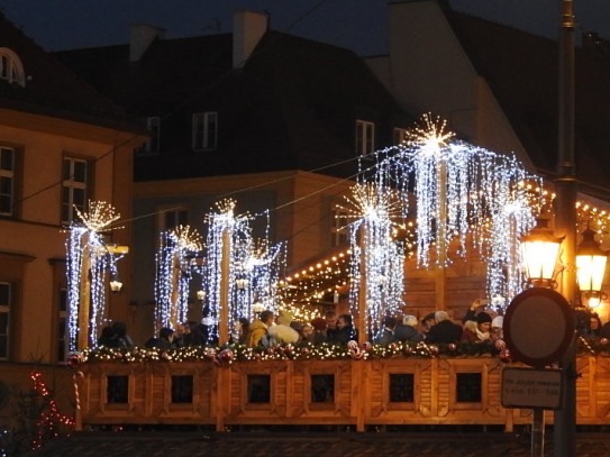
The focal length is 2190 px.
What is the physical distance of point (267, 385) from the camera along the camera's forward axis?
1190 inches

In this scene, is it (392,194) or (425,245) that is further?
(392,194)

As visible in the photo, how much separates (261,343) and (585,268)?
12766 millimetres

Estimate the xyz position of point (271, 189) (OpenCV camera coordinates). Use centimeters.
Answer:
(-87, -102, 5659)

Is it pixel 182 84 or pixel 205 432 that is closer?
pixel 205 432

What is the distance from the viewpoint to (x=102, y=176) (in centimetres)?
5380

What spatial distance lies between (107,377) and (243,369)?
2.42 metres

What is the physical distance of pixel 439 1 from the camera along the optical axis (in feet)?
196

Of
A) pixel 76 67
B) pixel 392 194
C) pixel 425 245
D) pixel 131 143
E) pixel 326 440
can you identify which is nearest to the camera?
pixel 326 440

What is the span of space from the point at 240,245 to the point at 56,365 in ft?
21.6

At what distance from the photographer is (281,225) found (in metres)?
55.2

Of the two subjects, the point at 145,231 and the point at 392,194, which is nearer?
the point at 392,194

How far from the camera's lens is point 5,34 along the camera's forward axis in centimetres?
5284

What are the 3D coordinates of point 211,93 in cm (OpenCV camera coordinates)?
(-254, -367, 5950)

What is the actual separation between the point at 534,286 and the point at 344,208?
35733mm

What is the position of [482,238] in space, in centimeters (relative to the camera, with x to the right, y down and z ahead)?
(289, 16, 3572)

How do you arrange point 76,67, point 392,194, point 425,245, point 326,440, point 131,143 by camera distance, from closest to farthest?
point 326,440 → point 425,245 → point 392,194 → point 131,143 → point 76,67

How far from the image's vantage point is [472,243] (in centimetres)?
3585

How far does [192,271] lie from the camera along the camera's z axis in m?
50.4

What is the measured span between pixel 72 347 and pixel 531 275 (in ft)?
82.3

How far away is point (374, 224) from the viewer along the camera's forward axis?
130ft

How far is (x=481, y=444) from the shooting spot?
91.0 feet

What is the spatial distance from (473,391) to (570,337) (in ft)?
45.0
